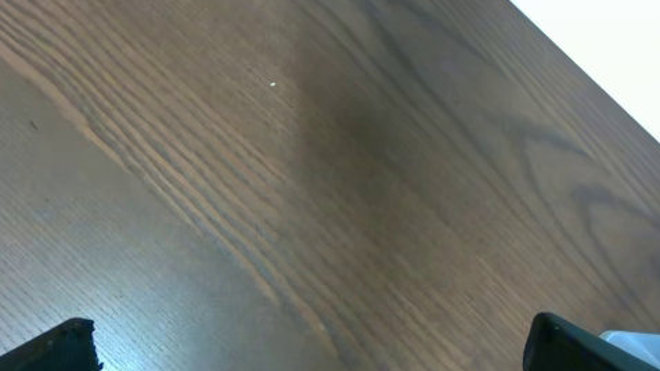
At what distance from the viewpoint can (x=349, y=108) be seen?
1.256 feet

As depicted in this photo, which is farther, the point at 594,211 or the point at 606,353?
the point at 594,211

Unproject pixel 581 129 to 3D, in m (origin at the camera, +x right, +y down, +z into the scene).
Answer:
(0.236, -0.053, 0.435)

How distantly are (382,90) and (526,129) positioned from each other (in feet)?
0.46

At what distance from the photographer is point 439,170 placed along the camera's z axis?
39.5 cm

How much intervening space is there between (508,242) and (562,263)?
5.5 cm

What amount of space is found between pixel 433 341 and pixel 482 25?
0.939 feet

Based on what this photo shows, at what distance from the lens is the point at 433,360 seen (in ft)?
1.22

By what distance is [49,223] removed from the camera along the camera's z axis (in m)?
0.32

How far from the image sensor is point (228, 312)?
0.34 meters

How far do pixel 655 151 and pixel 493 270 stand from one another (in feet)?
0.69

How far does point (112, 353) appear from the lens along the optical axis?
1.033 ft

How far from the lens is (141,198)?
0.33 m

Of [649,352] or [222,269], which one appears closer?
[222,269]

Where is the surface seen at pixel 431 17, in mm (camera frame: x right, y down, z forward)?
(91, -153, 413)

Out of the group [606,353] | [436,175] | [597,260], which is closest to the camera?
[606,353]

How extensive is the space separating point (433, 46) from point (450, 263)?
0.19 metres

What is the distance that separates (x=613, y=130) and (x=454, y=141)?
16.7 centimetres

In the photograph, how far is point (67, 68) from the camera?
33.3 centimetres

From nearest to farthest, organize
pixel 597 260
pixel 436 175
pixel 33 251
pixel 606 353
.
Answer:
pixel 606 353, pixel 33 251, pixel 436 175, pixel 597 260

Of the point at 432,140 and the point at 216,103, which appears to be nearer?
the point at 216,103

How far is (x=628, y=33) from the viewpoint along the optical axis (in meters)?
0.38

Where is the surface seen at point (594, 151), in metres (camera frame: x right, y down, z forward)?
(0.247, -0.032, 0.434)
